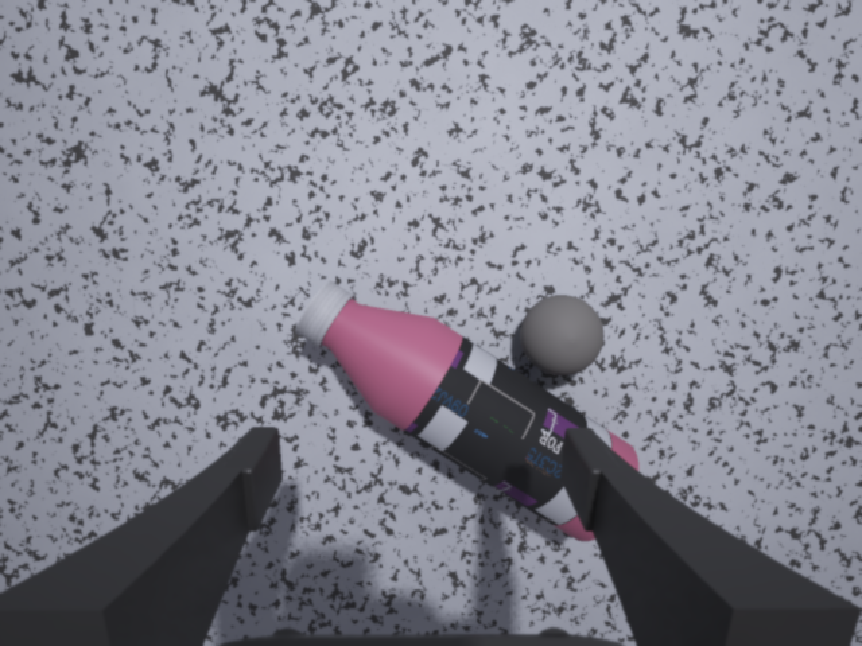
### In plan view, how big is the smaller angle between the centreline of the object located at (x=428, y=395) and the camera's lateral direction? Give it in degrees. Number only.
33

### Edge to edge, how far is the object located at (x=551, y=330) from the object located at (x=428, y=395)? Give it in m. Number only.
0.007

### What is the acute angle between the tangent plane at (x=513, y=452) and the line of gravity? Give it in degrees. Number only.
87

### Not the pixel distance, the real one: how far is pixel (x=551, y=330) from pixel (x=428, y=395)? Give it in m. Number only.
0.063

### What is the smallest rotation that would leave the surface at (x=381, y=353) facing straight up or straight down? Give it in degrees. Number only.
24

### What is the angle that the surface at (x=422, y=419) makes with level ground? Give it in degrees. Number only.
26

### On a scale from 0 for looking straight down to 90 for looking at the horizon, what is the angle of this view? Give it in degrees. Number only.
6

